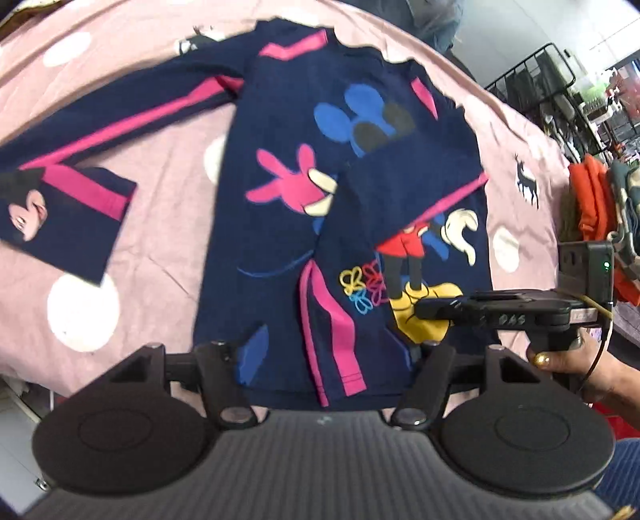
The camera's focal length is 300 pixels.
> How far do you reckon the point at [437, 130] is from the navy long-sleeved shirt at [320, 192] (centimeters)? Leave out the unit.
24.3
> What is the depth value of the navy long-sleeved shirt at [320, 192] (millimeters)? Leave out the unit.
295
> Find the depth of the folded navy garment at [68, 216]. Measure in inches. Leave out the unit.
7.3
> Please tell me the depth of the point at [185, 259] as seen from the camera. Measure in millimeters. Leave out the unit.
234
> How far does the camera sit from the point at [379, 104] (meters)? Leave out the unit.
0.369
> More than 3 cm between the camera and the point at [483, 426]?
Yes
